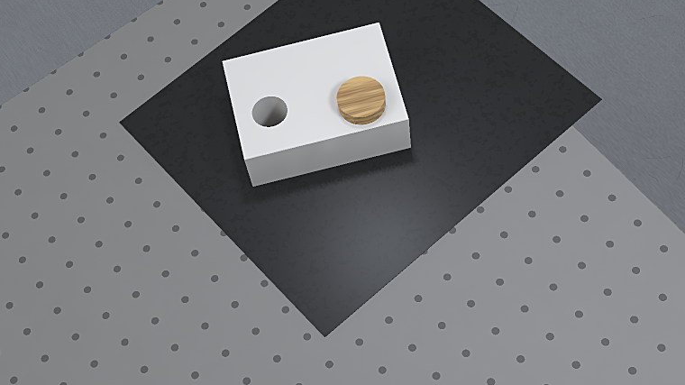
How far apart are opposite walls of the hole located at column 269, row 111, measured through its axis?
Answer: roughly 3 cm
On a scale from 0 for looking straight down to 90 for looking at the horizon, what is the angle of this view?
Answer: roughly 28°
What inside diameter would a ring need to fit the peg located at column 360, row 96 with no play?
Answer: roughly 4 cm
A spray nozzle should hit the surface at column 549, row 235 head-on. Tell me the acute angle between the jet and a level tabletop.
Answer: roughly 90°
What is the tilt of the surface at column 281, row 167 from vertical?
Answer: roughly 0°
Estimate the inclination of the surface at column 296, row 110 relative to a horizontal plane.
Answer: roughly 0°
